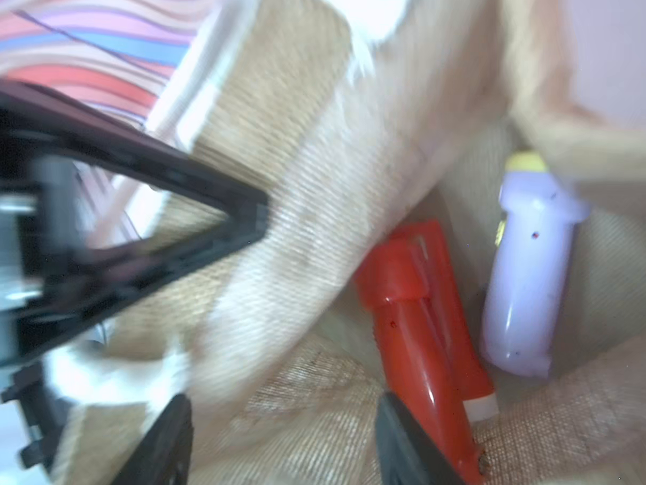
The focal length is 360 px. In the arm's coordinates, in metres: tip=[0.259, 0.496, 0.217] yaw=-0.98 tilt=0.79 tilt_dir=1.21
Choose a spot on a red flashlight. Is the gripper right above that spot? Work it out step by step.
Red flashlight: pixel (425, 334)
Where the gripper would land: (402, 338)
Offset right in the image: about 0.012 m
Offset up in the image: about 0.003 m
Image right, in the arm's axes = (cos(yaw), sin(yaw)) = (cos(-0.98), sin(-0.98)) = (0.557, -0.830)
Image up, in the arm's axes = (-sin(yaw), cos(yaw)) = (0.830, 0.557)
Move = offset right * image right + offset up * image up = 0.012 * (0.557, -0.830) + 0.003 * (0.830, 0.557) = (0.009, -0.008) m
Goal = tip + move = (0.259, 0.496) + (0.009, -0.008) = (0.268, 0.488) m
Distance to move = sqrt(0.009^2 + (-0.008)^2) = 0.012 m
Lined up (within 0.02 m)? 0.012 < 0.02, so yes
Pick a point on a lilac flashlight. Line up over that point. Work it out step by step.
Lilac flashlight: pixel (524, 278)
Where the gripper would land: (402, 338)
Offset right in the image: about 0.063 m
Offset up in the image: about 0.033 m
Image right, in the arm's axes = (cos(yaw), sin(yaw)) = (cos(-0.98), sin(-0.98)) = (0.557, -0.830)
Image up, in the arm's axes = (-sin(yaw), cos(yaw)) = (0.830, 0.557)
Move = offset right * image right + offset up * image up = 0.063 * (0.557, -0.830) + 0.033 * (0.830, 0.557) = (0.062, -0.034) m
Goal = tip + move = (0.259, 0.496) + (0.062, -0.034) = (0.321, 0.462) m
Distance to move = sqrt(0.062^2 + (-0.034)^2) = 0.071 m
Lined up already (within 0.02 m)? 0.071 >= 0.02, so no
